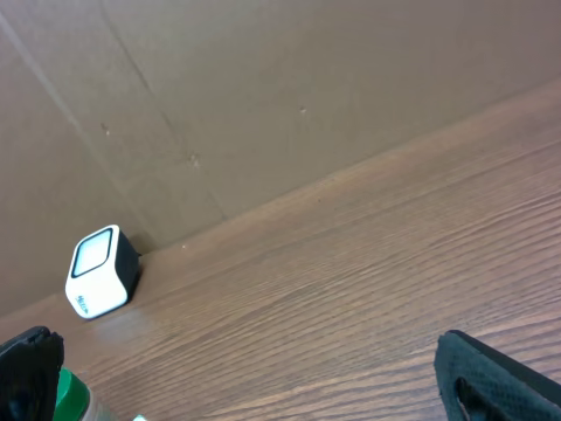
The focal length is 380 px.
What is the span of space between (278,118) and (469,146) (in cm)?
26.9

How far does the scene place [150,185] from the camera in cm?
63.9

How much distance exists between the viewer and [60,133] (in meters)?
0.596

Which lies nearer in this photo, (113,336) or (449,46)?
(113,336)

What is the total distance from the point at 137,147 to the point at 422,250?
0.460 meters

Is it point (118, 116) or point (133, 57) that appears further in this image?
point (118, 116)

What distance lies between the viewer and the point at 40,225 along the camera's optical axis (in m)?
0.678

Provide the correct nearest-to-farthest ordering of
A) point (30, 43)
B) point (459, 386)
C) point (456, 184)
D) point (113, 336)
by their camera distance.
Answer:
point (459, 386) < point (456, 184) < point (113, 336) < point (30, 43)

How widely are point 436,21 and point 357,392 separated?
490mm

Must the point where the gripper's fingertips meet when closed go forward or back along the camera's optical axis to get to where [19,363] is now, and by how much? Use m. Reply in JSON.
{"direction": "back", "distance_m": 0.021}

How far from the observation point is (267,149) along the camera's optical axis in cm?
61.2

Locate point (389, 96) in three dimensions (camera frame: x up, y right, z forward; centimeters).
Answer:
(17.0, 16.2, 57.5)

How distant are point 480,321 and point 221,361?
0.232 metres

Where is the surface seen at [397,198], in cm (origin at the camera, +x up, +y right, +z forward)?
(1.5, 14.5, 48.3)

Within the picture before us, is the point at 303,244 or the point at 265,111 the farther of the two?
the point at 265,111

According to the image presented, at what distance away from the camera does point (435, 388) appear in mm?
262

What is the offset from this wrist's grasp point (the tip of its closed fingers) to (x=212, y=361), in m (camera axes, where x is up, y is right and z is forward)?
(-0.117, -0.063, 0.281)

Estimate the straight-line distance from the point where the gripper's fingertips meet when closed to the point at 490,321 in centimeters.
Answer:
25.5

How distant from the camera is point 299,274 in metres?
0.437

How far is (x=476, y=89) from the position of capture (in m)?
0.572

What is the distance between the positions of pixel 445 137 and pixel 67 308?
0.686 metres

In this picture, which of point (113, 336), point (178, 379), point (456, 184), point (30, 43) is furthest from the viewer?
point (30, 43)

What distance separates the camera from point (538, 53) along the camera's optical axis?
549 mm

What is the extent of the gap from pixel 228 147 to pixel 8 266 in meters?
0.520

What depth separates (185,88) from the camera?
1.855 feet

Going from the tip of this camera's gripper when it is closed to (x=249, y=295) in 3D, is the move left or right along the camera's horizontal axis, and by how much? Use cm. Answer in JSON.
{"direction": "left", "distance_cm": 3.1}

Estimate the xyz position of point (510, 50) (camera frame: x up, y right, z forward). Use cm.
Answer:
(22.4, 32.1, 54.8)
